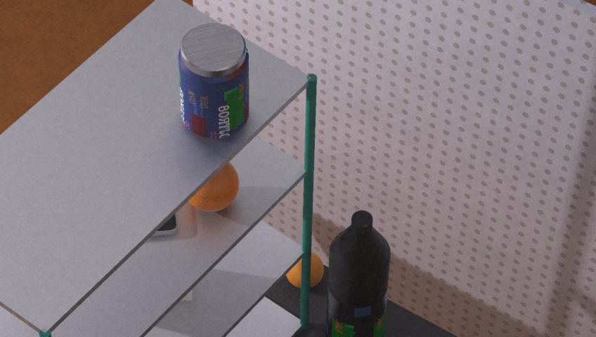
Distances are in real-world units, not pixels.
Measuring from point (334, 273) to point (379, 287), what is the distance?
0.07 metres

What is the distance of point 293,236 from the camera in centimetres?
359.9

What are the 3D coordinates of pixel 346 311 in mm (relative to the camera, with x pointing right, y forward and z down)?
(71, 2846, 208)

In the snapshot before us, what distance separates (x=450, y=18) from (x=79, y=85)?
0.66m

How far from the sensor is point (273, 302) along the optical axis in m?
3.01

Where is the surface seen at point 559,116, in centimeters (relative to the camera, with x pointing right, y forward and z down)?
(39.3, 293.2, -7.9)

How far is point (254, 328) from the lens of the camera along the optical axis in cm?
298.2

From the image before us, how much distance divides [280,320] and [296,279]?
6.9 centimetres

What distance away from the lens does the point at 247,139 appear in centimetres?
248.0

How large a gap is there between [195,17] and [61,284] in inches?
18.15

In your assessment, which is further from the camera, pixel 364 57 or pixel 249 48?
pixel 364 57

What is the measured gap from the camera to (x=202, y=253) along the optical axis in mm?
2601

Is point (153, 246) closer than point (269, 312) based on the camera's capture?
Yes

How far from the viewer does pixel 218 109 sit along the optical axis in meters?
2.43

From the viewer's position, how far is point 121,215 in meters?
2.40

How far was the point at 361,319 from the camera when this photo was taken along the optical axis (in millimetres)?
2856

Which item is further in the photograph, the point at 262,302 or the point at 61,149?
the point at 262,302
